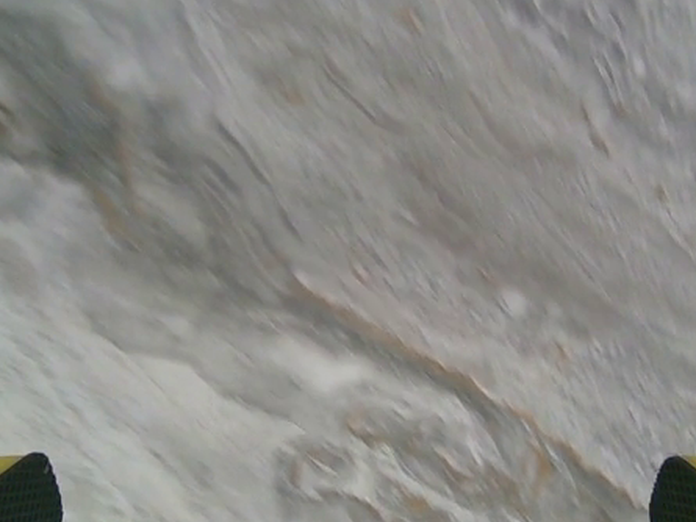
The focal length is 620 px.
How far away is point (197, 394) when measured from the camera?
21.7 centimetres

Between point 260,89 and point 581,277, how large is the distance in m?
0.150

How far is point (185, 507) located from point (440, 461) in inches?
3.60

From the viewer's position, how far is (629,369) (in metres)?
0.244

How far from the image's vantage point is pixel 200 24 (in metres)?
0.249

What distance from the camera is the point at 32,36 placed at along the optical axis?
9.35 inches

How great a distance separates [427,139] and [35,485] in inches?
7.86

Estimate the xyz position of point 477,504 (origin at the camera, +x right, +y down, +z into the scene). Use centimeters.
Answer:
(4.7, 8.9, 22.4)

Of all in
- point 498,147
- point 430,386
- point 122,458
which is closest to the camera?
point 122,458

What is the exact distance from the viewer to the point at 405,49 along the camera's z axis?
0.260 m

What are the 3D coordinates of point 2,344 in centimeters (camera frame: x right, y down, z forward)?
(-12.0, 2.9, 21.1)

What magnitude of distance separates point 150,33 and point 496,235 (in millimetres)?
161

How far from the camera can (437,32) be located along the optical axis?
0.265m

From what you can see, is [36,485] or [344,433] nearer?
[36,485]

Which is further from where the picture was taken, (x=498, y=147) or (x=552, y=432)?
(x=498, y=147)

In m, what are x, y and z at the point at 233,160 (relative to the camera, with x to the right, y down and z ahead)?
(-0.044, -0.039, 0.238)

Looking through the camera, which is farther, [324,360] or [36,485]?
[324,360]

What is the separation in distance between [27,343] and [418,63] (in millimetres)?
187

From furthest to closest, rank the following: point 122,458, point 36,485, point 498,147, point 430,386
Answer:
1. point 498,147
2. point 430,386
3. point 122,458
4. point 36,485

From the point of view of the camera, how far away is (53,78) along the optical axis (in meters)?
0.235

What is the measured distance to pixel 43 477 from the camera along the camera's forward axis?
0.090 meters

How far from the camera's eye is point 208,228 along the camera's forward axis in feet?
0.758

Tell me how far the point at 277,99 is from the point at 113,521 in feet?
0.545
